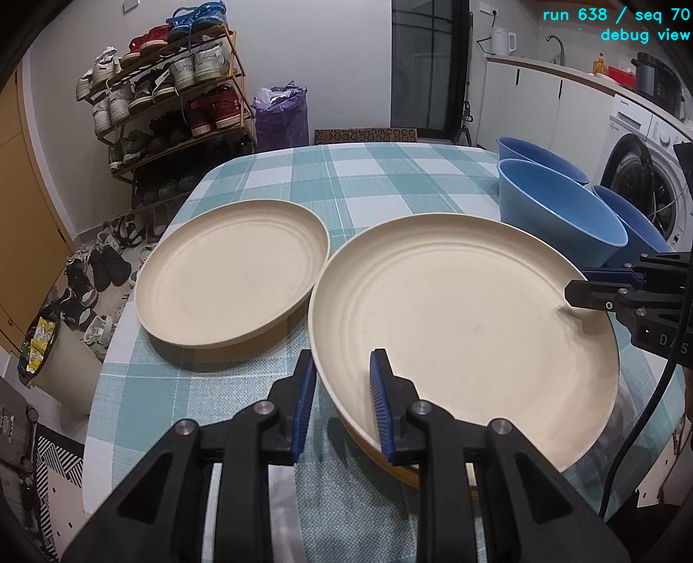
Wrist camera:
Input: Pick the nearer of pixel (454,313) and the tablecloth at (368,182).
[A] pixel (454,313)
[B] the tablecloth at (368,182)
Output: A
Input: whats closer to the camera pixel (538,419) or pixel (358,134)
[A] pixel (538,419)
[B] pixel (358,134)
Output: A
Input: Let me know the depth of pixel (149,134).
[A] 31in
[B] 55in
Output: A
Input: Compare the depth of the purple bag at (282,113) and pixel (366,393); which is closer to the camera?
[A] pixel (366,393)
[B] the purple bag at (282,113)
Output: A
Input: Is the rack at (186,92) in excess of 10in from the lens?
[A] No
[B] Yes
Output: B
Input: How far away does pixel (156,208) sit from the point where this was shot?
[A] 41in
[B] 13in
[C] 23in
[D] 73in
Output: A
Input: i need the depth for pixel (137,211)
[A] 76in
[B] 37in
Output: B
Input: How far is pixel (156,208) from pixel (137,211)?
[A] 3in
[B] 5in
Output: B
